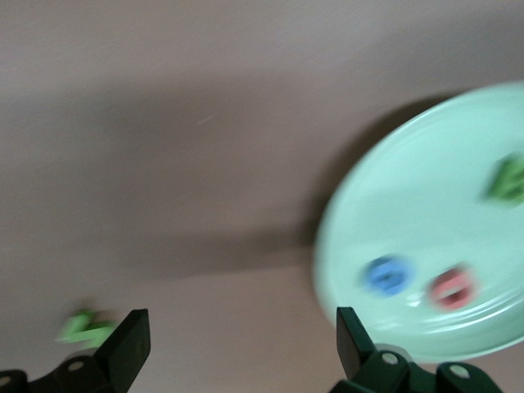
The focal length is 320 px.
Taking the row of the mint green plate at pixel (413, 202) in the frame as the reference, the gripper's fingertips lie below it.
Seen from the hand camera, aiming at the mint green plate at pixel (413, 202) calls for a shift up.
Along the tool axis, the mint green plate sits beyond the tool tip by 5 cm.
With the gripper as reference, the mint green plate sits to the right.
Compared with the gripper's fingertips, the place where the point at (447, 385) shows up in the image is lower.
